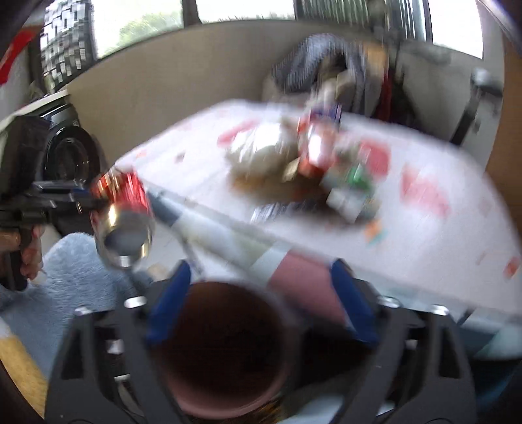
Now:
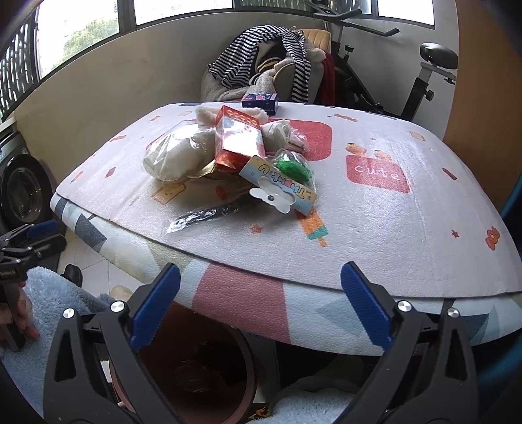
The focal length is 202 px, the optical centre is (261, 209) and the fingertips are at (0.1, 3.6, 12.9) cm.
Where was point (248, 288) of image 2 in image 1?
[318, 276]
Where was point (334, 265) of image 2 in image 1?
[387, 267]
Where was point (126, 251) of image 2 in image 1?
[202, 231]
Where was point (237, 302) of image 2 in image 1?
[307, 286]
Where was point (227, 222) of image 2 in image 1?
[302, 220]
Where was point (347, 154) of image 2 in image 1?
[403, 175]
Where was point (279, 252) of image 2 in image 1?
[345, 250]
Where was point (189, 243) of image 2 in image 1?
[271, 233]
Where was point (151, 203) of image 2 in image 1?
[229, 193]
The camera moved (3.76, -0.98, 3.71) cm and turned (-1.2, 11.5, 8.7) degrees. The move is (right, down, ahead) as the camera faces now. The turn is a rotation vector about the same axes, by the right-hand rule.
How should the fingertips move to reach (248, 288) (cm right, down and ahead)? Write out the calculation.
Match in image 1: (318, 276)
Lens distortion: too large to triangulate
Depth: about 15.2 cm
Right of the camera: about -1.0 cm
Down from the camera: about 6.3 cm
Offset = (right, down, depth) - fingertips = (-1.0, 6.3, 15.2) - (0.1, 3.6, 12.9) = (-1.1, 2.7, 2.3) cm
Between the fingers? no
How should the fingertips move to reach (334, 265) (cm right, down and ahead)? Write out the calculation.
Match in image 1: (387, 267)
Lens distortion: too large to triangulate
Depth: about 15.5 cm
Right of the camera: about 6.1 cm
Down from the camera: about 4.7 cm
Offset = (right, down, depth) - fingertips = (6.1, 4.7, 15.5) - (0.1, 3.6, 12.9) = (6.0, 1.1, 2.6) cm
Between the fingers? no
